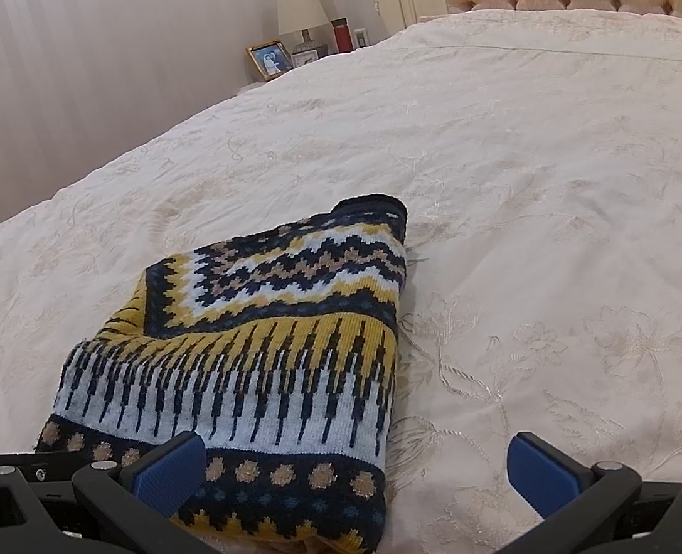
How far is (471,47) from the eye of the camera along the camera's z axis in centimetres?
87.9

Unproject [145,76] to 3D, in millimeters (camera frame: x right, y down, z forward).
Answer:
(-595, -625, 1242)

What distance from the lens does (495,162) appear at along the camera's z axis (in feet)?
1.463

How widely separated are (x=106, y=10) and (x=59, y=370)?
1236 millimetres

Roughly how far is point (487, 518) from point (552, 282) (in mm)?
160

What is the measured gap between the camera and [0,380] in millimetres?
340

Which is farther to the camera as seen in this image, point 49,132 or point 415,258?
point 49,132

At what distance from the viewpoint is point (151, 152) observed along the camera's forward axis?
2.624 ft

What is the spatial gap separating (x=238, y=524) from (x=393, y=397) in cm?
9.4

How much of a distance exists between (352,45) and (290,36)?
0.786 feet

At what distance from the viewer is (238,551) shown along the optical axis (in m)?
0.172

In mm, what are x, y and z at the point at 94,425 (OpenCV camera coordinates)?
(-135, 76, 218)

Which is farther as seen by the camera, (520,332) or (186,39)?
(186,39)

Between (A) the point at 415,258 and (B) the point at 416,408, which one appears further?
(A) the point at 415,258

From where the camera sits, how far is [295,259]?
0.986 ft

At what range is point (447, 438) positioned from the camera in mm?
199

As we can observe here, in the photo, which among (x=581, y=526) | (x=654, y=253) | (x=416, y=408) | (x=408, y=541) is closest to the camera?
(x=581, y=526)

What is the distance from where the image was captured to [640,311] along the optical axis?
0.751ft

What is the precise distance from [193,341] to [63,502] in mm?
183

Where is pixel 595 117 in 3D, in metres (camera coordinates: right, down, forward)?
(0.313, -0.210, 0.500)

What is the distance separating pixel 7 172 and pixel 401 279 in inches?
50.06

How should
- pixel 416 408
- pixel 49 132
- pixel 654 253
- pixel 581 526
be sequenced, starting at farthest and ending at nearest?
pixel 49 132 > pixel 654 253 > pixel 416 408 > pixel 581 526

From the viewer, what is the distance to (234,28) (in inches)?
54.21
